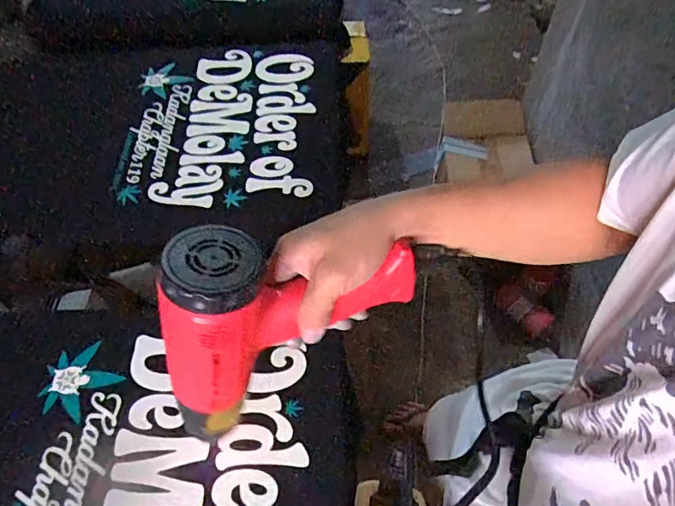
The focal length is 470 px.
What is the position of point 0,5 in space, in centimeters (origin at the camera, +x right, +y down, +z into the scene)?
(-71.3, -52.3, 100.5)

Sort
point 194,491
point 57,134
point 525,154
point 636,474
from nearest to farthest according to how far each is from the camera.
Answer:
point 636,474 < point 194,491 < point 57,134 < point 525,154

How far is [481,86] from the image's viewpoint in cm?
231.3

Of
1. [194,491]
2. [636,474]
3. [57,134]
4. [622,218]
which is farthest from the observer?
[57,134]

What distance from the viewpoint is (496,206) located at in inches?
14.99

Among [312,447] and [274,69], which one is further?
[274,69]

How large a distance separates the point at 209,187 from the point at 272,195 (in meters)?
0.099

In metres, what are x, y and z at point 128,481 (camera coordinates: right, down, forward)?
(-0.226, 0.247, 0.515)

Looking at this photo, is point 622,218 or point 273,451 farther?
point 273,451

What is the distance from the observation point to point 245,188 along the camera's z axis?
28.44 inches

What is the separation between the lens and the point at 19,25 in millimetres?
995

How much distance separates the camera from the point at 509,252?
410mm

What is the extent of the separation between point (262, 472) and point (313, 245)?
299 millimetres

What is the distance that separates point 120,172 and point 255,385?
0.425 meters

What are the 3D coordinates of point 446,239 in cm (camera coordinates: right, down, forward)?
(8.9, -1.1, 38.7)

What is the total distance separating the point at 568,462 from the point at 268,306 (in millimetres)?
248

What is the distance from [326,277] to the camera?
0.337 meters

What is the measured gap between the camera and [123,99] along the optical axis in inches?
32.27

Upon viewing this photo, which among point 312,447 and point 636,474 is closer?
point 636,474

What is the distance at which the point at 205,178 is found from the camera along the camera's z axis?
2.410 feet

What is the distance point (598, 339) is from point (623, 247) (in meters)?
0.110

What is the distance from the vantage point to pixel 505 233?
1.289 ft

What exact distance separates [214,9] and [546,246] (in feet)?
3.189
